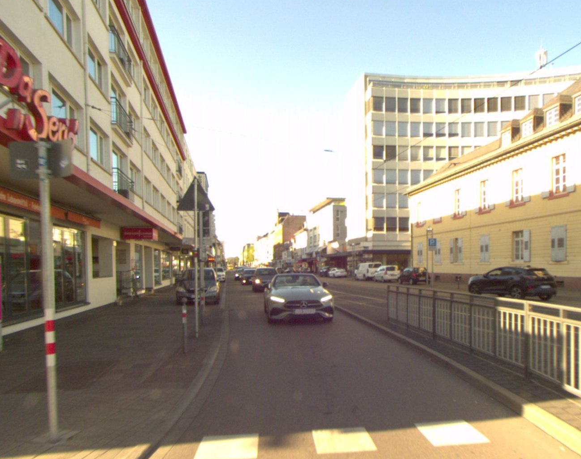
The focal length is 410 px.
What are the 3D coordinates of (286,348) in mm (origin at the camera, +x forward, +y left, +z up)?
(8419, 33, -2520)

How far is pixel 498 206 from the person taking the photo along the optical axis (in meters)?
28.1

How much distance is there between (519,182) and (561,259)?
656 cm

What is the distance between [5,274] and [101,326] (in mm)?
3340

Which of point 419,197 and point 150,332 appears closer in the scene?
point 150,332

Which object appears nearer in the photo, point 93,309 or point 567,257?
point 93,309

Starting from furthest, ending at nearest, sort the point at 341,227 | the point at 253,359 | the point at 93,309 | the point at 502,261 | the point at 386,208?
the point at 341,227 > the point at 386,208 > the point at 502,261 > the point at 93,309 > the point at 253,359

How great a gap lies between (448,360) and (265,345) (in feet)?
12.9

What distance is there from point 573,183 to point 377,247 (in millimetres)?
33336

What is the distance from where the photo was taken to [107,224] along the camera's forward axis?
1626cm

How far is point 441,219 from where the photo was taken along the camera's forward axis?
35853 mm

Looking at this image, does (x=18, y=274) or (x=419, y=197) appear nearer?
(x=18, y=274)

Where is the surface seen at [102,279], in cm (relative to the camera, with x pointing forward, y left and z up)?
(1653, 728, -205)

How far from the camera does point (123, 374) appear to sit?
6.42 metres

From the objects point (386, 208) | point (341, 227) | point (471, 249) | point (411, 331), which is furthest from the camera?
point (341, 227)

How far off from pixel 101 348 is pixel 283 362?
390 cm

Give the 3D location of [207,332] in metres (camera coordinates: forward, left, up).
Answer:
(10.50, 2.08, -2.70)

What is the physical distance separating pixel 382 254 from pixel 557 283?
46335 millimetres

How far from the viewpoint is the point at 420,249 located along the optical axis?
130 feet

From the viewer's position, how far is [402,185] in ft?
182

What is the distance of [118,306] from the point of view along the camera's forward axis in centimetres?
1691

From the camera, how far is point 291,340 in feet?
30.1

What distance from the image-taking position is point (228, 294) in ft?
82.2
